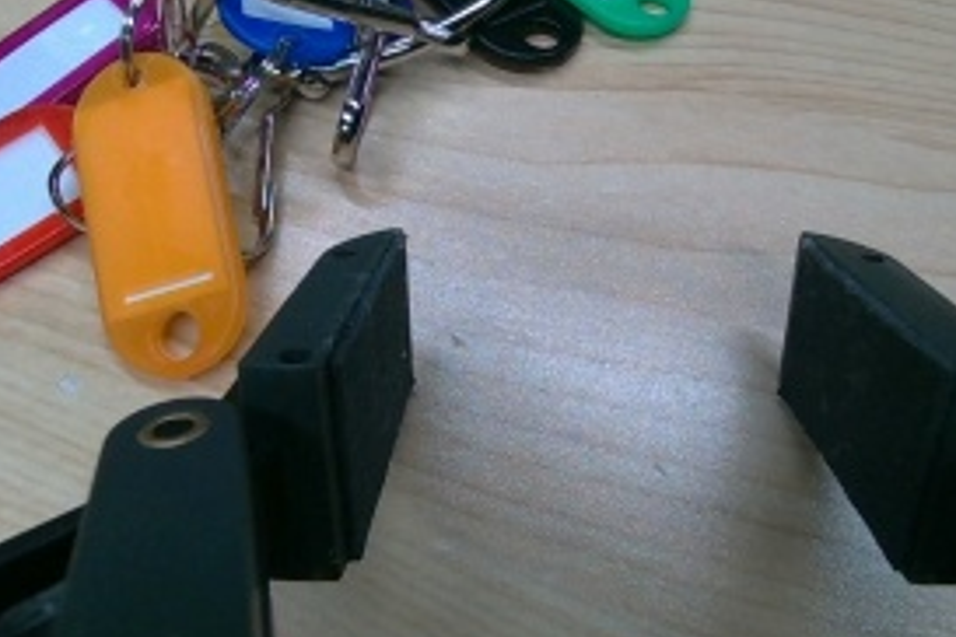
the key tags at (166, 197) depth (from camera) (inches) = 4.2
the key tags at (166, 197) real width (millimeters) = 20
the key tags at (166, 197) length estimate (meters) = 0.047
